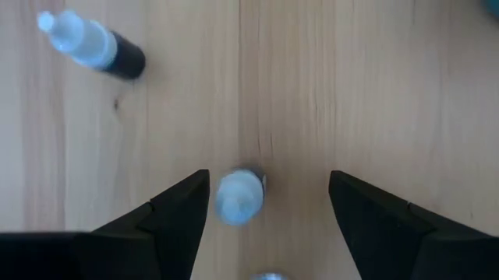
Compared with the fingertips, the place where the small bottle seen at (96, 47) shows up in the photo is higher.
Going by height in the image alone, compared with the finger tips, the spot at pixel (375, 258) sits lower.
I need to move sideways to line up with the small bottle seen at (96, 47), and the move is 70 millimetres left.
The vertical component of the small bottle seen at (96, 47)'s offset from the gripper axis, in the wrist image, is 55 millimetres up.
